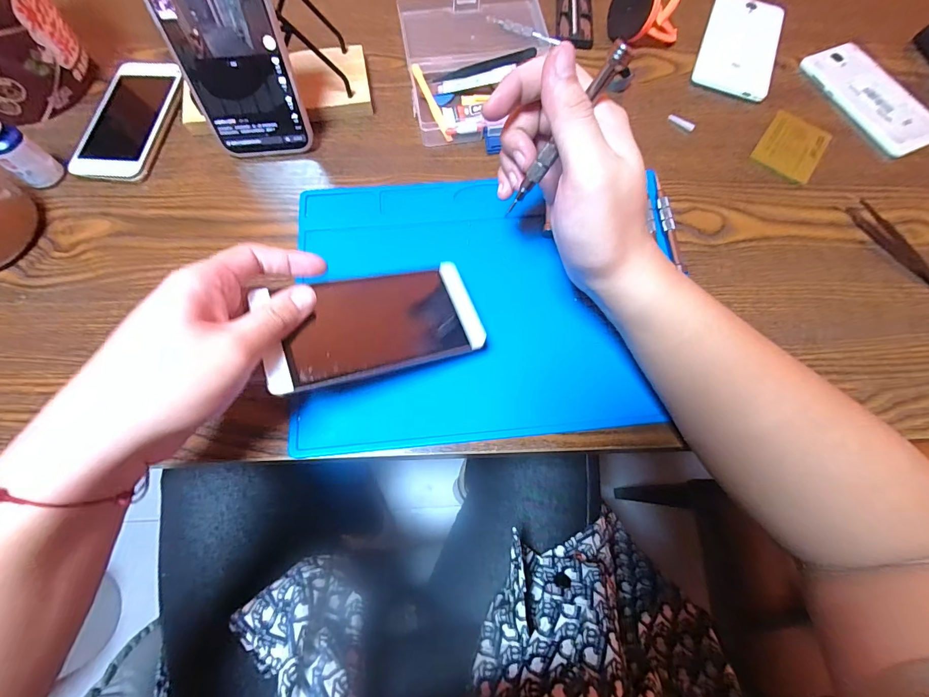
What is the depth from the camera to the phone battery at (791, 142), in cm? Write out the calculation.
Edge pixels: (764, 132), (819, 162)
True span across the view ≈ 6.1 cm
Span in the image = √((819 − 764)² + (162 − 132)²) = 63 px
Focal length ≈ 400 px
Distance = focal length × true span / span in the image = 400 × 6.1 / 63 = 38.7 cm
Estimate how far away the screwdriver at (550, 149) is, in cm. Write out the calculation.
Edge pixels: (628, 44), (508, 210)
True span across the view ≈ 11.4 cm
Span in the image = √((628 − 508)² + (210 − 44)²) = 205 px
Distance = focal length × true span / span in the image = 400 × 11.4 / 205 = 22.2 cm
